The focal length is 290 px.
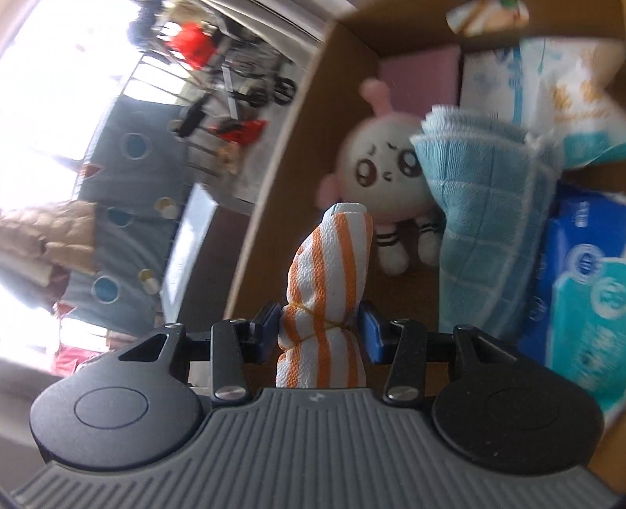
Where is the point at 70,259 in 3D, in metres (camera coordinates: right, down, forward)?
(-1.466, 0.122, 1.266)

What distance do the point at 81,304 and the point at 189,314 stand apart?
150.3 centimetres

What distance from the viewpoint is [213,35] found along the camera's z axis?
4.653 feet

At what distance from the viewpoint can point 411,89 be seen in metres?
0.252

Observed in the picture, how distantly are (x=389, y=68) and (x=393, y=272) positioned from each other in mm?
218

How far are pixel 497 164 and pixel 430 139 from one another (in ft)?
0.149

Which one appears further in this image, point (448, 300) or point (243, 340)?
point (448, 300)

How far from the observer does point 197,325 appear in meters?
1.045

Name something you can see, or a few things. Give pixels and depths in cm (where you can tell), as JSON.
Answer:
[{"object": "pale tissue pack", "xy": [548, 78]}, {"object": "rolled orange-striped cloth", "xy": [325, 282], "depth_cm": 12.2}, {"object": "cardboard box", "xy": [274, 165]}, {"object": "blue wipes pack", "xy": [587, 298]}, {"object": "folded blue towel", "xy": [489, 219], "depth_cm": 15.4}, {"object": "pink-eared plush doll", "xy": [384, 172], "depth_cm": 20.3}]

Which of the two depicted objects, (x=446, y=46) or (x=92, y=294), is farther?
(x=92, y=294)

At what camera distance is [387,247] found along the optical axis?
0.794ft

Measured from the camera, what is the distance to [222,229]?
0.936 m

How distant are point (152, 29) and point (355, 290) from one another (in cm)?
229.6

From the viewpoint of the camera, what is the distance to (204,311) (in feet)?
3.398

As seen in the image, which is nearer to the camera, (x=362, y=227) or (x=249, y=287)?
(x=362, y=227)

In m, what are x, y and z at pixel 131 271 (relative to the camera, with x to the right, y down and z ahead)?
(-1.433, 0.252, 1.910)

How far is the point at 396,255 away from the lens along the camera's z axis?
0.788ft

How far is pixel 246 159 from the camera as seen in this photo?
183.8 cm
